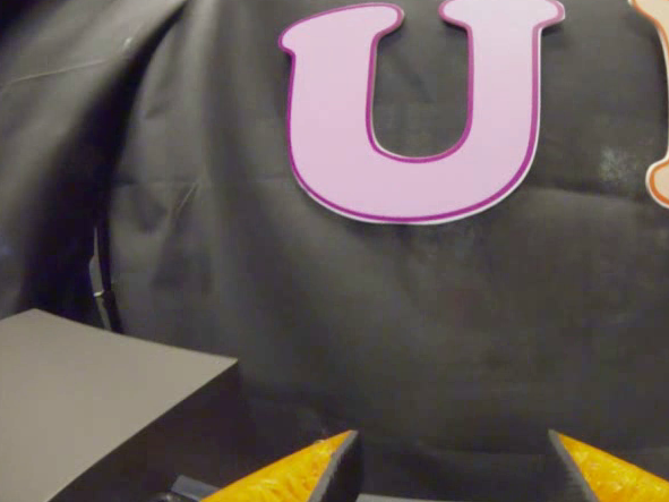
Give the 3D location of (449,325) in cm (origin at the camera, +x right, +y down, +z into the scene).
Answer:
(11.8, 8.9, 36.3)

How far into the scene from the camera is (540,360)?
327 mm

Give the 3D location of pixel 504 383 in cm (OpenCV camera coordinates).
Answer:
(17.7, 16.5, 34.6)

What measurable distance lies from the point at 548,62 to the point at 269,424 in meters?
0.624

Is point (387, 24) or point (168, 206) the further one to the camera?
point (168, 206)

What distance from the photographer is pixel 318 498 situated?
0.291 ft

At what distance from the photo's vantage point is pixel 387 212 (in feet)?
1.210

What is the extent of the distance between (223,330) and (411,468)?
334 millimetres

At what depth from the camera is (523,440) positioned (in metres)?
0.345

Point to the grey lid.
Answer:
[59, 401]

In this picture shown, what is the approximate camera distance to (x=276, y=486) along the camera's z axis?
0.096m

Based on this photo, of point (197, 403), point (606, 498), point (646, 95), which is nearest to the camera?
point (606, 498)

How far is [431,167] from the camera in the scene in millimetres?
340

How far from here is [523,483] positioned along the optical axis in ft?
1.158

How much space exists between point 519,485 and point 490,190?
43.8 centimetres

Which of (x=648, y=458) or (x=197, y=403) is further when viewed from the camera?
(x=648, y=458)

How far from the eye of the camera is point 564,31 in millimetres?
256

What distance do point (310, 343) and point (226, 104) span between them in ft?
1.195
